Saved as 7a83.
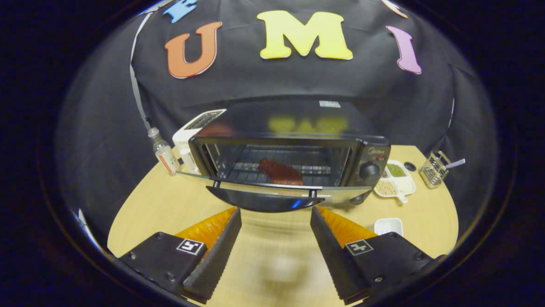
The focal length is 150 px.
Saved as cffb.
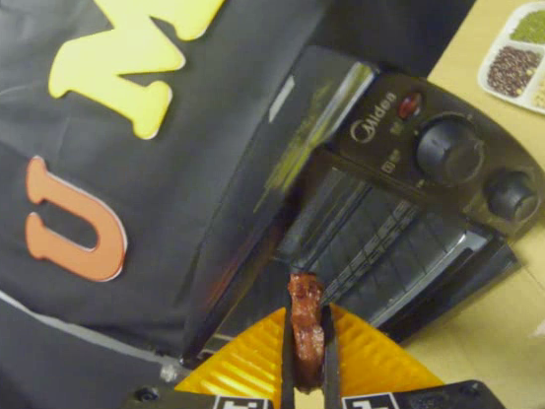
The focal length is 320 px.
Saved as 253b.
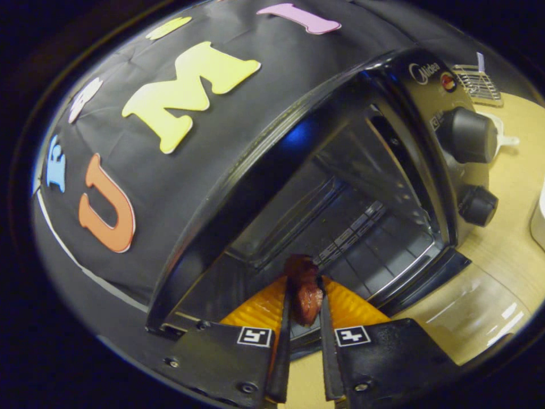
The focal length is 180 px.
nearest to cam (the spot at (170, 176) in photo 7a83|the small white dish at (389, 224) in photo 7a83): The small white dish at (389, 224) in photo 7a83
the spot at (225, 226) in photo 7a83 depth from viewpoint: 0.105 m
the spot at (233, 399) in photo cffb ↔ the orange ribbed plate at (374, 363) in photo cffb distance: 0.049 m
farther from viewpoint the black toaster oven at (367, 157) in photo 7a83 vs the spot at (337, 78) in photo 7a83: The spot at (337, 78) in photo 7a83
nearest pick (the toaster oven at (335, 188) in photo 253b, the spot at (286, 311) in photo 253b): The spot at (286, 311) in photo 253b
